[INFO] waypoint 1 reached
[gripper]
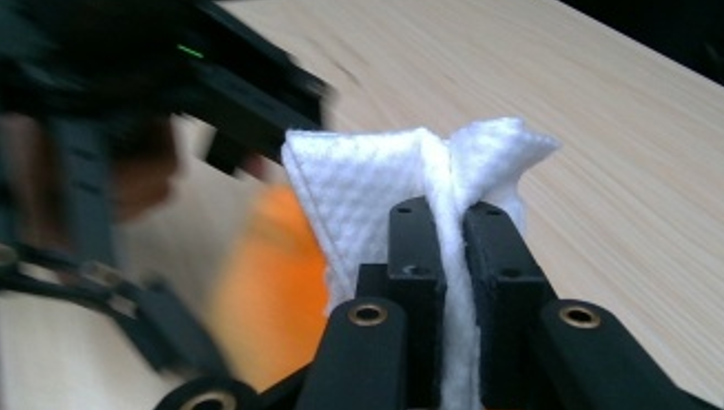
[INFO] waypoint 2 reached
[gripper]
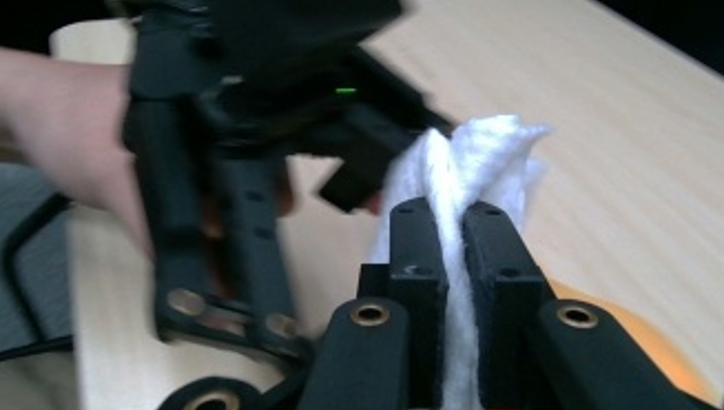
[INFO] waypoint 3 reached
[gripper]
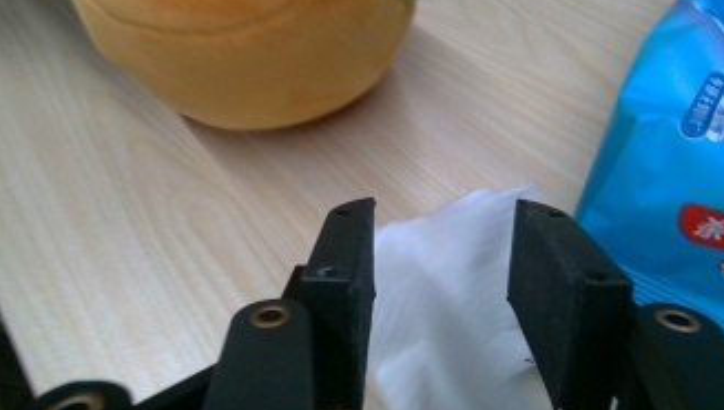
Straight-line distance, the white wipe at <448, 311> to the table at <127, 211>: 5 inches.
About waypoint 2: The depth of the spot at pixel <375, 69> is 6 inches.
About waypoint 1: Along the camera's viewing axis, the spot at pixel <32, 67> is 5 inches out.
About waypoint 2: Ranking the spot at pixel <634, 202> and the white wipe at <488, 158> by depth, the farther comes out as the spot at pixel <634, 202>.
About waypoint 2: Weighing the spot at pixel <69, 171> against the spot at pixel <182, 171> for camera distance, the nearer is the spot at pixel <182, 171>.
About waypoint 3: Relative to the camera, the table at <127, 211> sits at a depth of 8 inches.
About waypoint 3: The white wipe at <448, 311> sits 6 inches from the camera.
